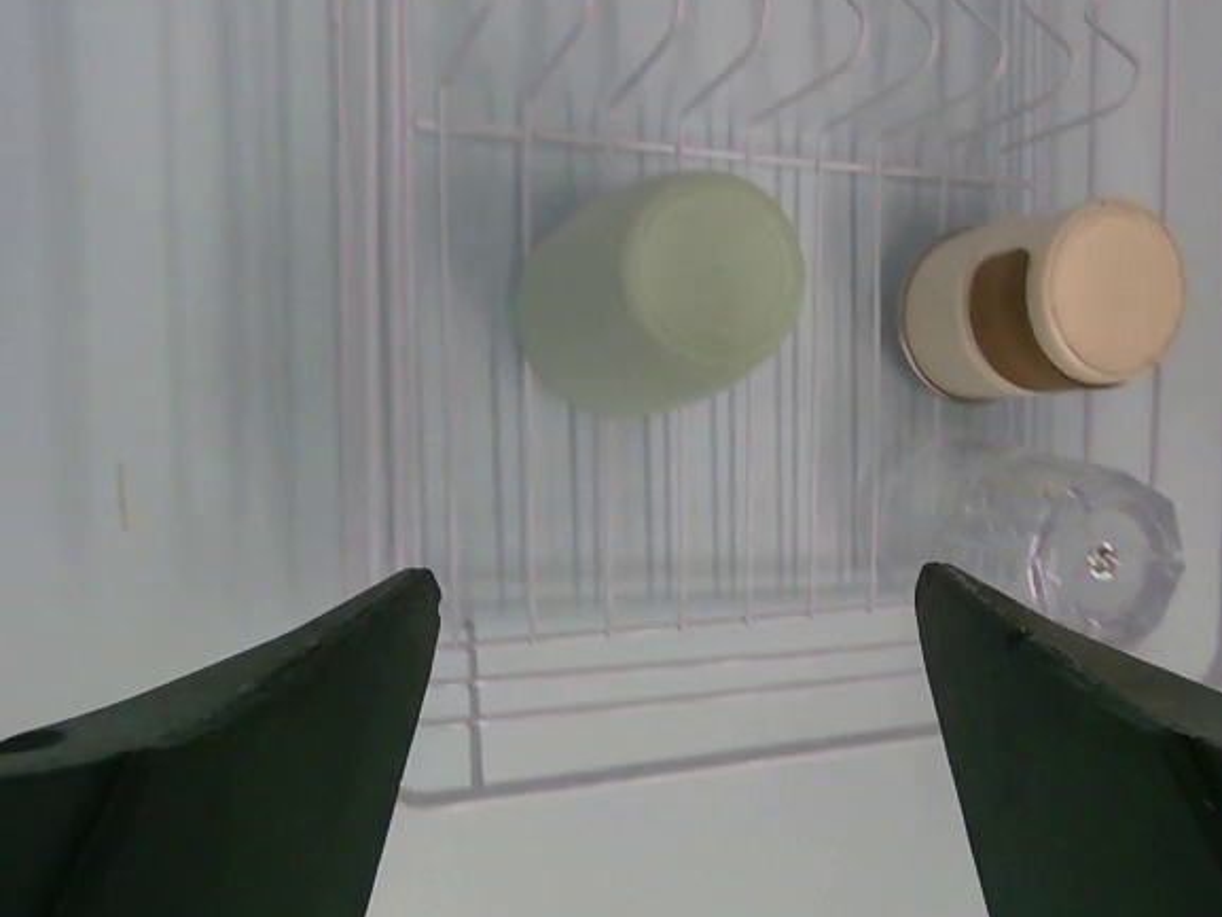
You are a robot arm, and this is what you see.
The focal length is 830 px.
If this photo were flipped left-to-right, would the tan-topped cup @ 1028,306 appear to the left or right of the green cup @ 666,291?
Left

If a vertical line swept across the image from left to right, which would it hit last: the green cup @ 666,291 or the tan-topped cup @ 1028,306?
The tan-topped cup

